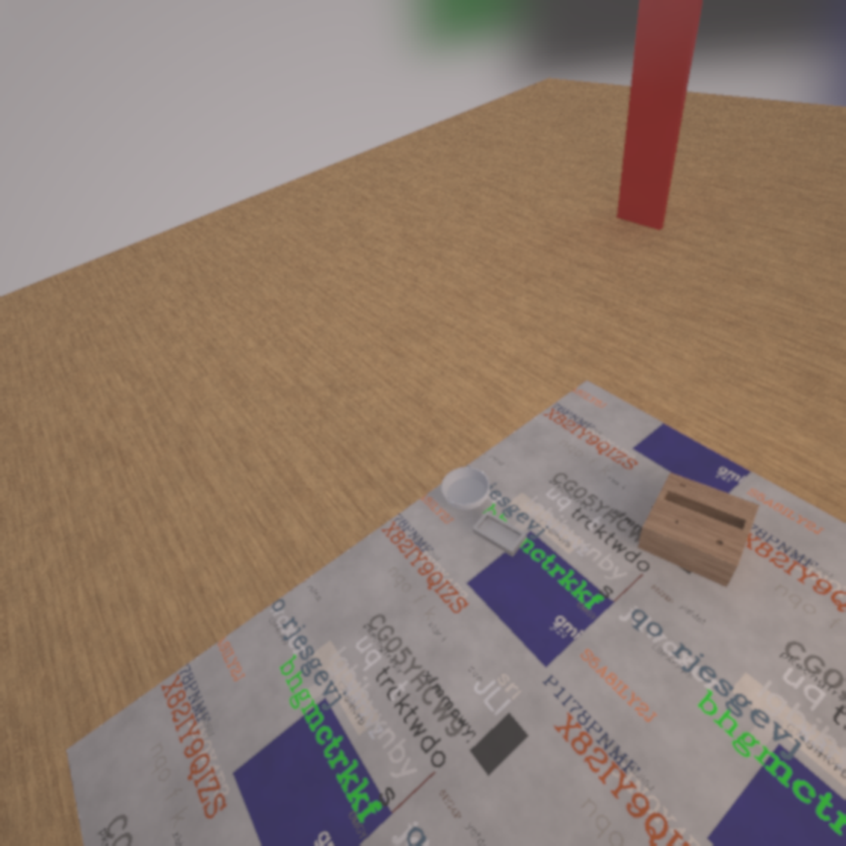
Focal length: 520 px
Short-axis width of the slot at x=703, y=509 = 2 cm
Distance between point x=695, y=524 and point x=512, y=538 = 26 cm
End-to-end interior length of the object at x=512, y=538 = 7 cm
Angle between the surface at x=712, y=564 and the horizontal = 89 degrees
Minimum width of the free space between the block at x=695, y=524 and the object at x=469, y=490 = 24 cm
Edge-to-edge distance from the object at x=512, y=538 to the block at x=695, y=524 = 16 cm
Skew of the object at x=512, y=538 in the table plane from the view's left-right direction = 40 degrees
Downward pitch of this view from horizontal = 44 degrees
